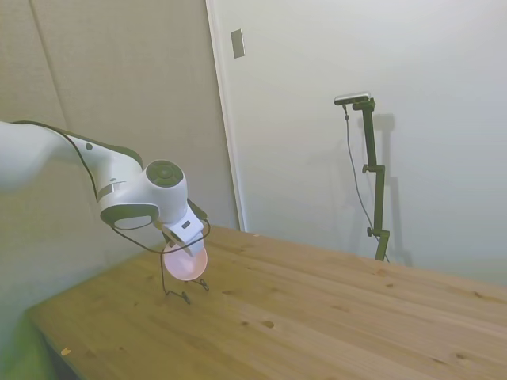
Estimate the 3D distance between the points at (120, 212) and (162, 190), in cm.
9.1
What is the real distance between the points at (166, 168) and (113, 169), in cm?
11.2
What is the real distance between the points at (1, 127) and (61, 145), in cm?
11.2
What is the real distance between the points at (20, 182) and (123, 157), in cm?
22.0
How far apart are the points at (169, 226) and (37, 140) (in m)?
0.307
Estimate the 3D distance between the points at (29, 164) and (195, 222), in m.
0.352
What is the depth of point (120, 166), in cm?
63.8
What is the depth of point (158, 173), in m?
0.603
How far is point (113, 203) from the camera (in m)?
0.593
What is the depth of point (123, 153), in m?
0.659
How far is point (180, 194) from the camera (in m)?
0.628
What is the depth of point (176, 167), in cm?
63.1
